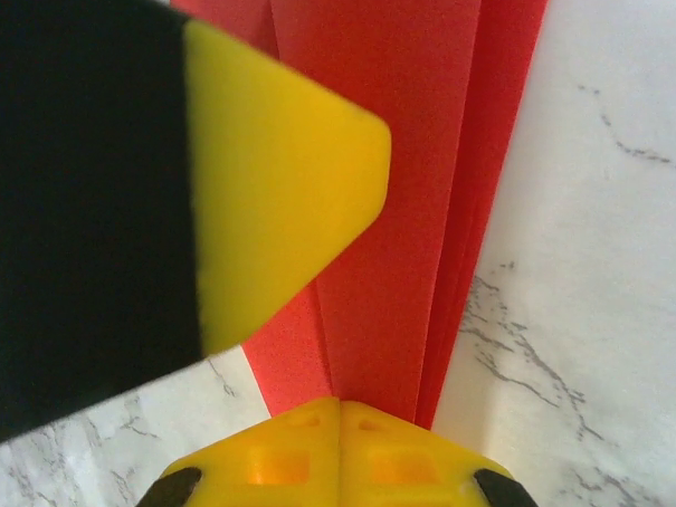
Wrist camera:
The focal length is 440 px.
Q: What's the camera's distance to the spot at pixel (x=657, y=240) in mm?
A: 65 mm
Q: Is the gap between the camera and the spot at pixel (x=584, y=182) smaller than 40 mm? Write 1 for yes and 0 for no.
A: 0
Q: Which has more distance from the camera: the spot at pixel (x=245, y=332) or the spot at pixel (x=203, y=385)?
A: The spot at pixel (x=203, y=385)
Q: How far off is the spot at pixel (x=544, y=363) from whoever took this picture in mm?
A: 74 mm
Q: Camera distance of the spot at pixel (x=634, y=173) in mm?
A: 66 mm
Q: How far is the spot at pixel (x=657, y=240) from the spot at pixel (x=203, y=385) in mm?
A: 107 mm
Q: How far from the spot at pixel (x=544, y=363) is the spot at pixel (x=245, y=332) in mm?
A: 52 mm
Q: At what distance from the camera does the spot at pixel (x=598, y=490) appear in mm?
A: 70 mm
